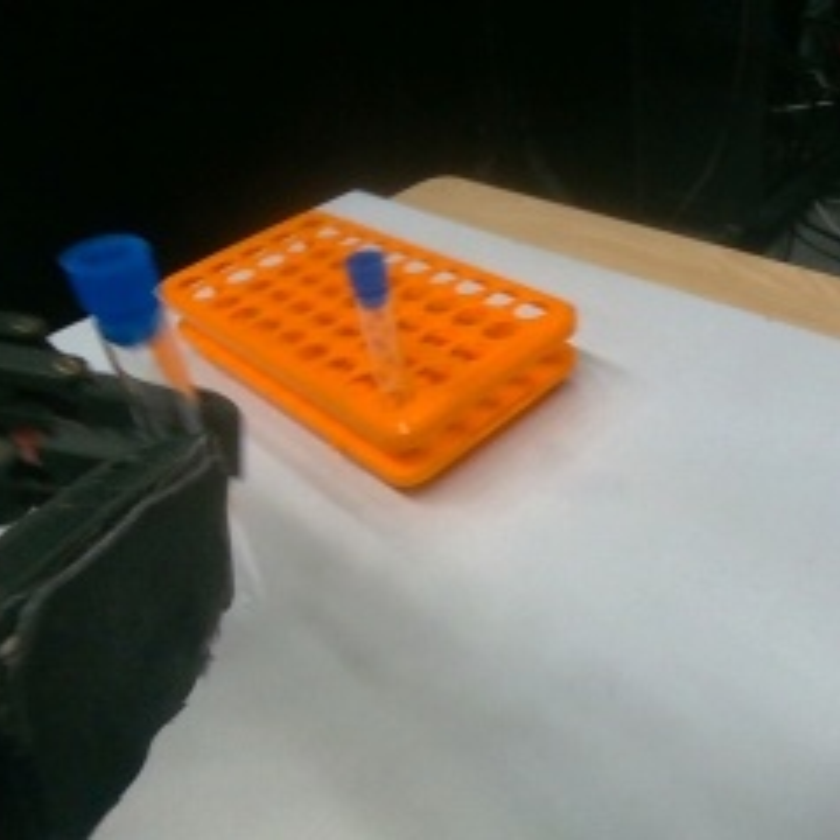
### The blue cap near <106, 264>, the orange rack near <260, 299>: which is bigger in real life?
The orange rack.

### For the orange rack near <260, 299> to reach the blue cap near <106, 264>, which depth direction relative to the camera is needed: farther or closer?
Closer.

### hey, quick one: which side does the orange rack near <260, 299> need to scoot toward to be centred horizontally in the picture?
Right.

